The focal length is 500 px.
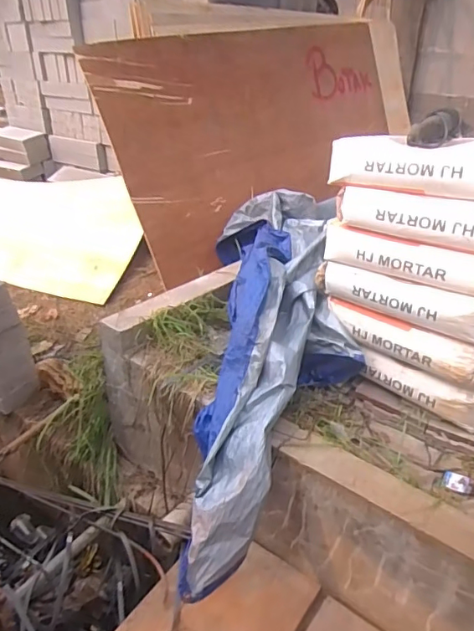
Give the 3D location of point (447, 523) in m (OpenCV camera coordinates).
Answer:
(0.499, 0.493, 1.175)

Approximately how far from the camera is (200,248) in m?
2.399

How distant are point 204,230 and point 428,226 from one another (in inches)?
52.08

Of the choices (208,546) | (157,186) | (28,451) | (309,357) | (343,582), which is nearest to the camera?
(208,546)

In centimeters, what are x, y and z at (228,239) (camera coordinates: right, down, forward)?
(-4.3, -36.7, 240.1)

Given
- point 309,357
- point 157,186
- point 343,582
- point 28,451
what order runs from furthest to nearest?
point 157,186
point 28,451
point 309,357
point 343,582

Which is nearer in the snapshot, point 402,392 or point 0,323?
point 402,392

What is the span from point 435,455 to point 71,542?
3.965 feet

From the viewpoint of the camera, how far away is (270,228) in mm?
2249

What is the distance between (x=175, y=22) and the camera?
215.5 centimetres

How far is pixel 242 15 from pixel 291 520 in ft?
7.403

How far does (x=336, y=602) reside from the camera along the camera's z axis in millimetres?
1441

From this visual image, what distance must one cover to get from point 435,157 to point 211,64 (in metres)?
1.462

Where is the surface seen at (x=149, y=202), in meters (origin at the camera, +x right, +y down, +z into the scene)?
(-0.389, -0.505, 2.209)

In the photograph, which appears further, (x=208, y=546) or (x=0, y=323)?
(x=0, y=323)

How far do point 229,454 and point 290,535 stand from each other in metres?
0.367

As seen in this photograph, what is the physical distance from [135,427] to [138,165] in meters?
1.109

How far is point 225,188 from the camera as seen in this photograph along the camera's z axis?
8.197 feet

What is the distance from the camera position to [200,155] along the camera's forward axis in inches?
91.82

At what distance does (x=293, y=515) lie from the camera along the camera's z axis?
146.3cm

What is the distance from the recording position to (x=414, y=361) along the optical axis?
1441 mm

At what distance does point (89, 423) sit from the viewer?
6.350 ft

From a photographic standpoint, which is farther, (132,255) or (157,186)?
(132,255)
